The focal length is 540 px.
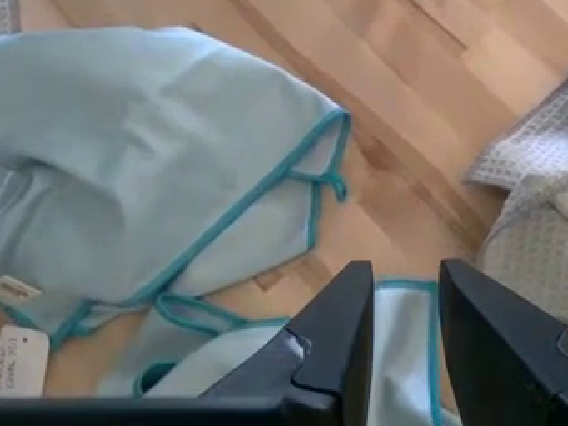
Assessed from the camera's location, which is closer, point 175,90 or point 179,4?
point 175,90

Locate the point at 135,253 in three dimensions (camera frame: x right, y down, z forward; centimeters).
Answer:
(-8.8, 2.4, 34.8)

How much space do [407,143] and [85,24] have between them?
279mm

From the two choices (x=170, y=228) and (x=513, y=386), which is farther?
(x=170, y=228)

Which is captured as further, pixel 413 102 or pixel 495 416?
pixel 413 102

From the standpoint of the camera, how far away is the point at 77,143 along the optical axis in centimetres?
35.3

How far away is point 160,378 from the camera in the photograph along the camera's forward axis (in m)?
0.347

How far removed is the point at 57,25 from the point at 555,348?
48.5 centimetres

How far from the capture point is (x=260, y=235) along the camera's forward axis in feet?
1.232

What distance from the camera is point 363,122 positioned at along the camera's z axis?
39.4 cm

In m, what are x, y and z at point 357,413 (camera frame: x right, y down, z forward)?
(0.010, 0.027, 0.073)

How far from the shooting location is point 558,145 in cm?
34.1

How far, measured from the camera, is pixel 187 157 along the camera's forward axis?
1.172ft

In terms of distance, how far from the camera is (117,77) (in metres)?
0.353

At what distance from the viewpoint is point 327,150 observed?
385 millimetres

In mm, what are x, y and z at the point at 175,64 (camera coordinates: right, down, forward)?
(-69, -97, 362)

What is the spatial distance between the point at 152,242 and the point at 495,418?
0.296 metres

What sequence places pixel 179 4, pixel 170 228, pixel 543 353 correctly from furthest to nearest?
pixel 179 4, pixel 170 228, pixel 543 353

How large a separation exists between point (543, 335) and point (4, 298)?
36.3 cm

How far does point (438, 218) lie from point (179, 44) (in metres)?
0.210

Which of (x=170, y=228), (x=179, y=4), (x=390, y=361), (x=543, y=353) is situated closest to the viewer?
(x=543, y=353)

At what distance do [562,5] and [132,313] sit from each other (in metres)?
0.390

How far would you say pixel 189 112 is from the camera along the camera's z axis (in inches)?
14.18
